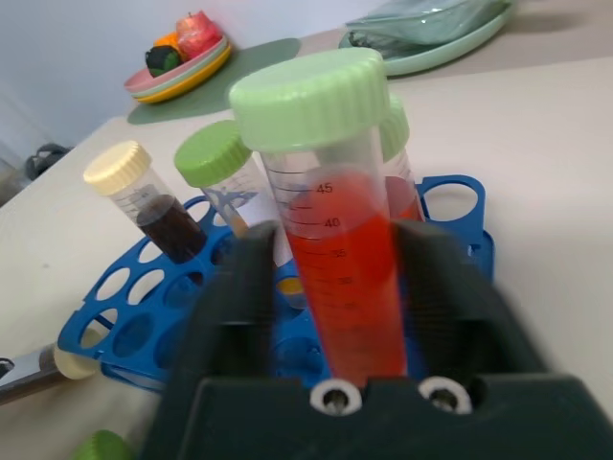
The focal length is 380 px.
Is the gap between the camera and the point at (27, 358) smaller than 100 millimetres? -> No
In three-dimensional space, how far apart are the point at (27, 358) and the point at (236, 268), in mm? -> 251 millimetres
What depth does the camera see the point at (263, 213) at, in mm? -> 177 millimetres
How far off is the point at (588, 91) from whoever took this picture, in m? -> 0.263 metres
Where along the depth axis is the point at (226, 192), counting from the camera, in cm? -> 16.5 centimetres
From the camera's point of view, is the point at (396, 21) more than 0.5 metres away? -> No
